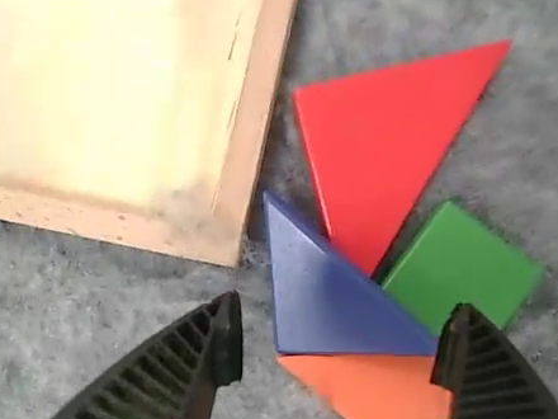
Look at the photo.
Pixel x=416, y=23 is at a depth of 182 mm.
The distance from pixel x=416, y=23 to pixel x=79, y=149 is 113 mm.
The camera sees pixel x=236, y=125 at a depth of 174 mm.
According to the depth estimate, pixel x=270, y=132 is 180 mm from the camera.
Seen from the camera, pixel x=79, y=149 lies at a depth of 181 mm.
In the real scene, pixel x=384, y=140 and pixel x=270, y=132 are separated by 35 mm, point to point.
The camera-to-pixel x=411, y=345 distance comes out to 159 mm.
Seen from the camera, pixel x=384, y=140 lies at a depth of 173 mm.
